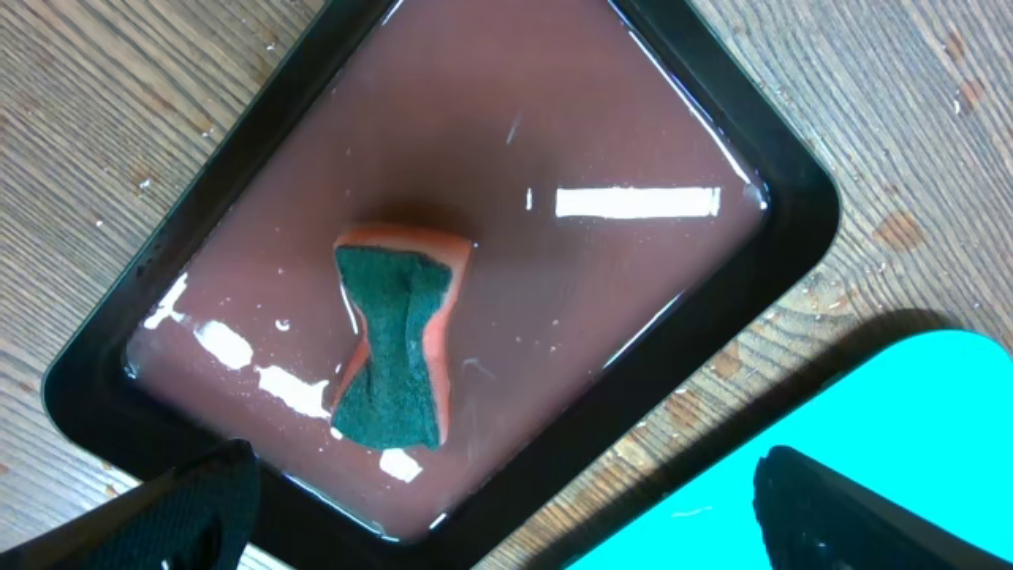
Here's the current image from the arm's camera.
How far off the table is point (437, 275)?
2.7 cm.
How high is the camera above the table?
21.5 cm.
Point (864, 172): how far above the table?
0.0 cm.
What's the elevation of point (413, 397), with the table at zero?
2.5 cm.
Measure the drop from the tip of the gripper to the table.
13.7 cm.
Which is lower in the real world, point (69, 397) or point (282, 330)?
Point (282, 330).
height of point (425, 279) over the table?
2.8 cm.
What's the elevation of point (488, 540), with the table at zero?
3.0 cm.
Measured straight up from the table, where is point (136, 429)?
1.7 cm.
